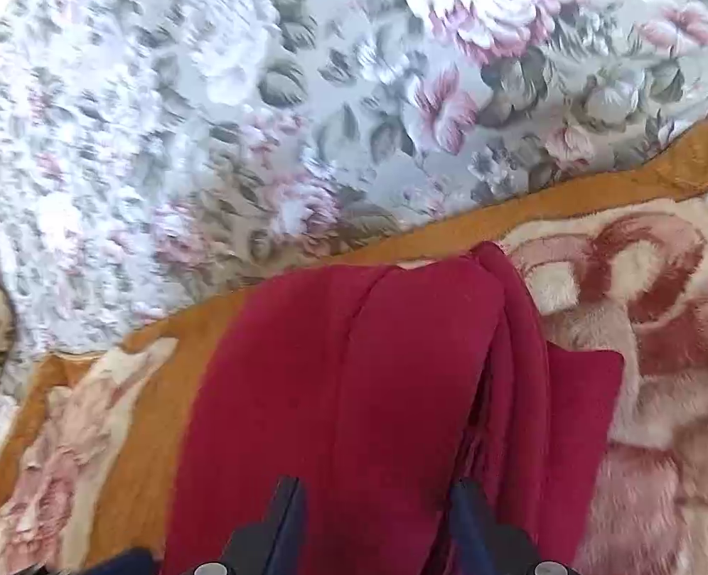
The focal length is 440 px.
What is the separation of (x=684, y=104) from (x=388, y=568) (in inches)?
13.61

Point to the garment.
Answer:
(355, 387)

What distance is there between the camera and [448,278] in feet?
0.599

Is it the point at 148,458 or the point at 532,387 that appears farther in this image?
the point at 148,458

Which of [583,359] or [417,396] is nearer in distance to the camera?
[417,396]

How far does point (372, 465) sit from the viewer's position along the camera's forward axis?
13.3 centimetres

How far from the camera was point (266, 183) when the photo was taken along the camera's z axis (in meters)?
0.394

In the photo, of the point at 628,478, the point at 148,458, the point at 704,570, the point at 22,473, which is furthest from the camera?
the point at 22,473

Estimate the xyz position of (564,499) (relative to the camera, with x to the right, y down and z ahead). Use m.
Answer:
(0.073, 0.070, 0.125)

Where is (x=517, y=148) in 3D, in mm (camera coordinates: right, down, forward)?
(123, -112, 312)

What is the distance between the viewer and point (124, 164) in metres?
0.452

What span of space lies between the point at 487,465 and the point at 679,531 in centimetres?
8.6

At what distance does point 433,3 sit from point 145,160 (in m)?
0.331

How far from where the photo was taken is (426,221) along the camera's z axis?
0.369 m

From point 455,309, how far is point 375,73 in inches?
9.46

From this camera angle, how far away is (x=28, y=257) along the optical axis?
1.943 ft

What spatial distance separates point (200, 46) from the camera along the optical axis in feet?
1.207

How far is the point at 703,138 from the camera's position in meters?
0.220
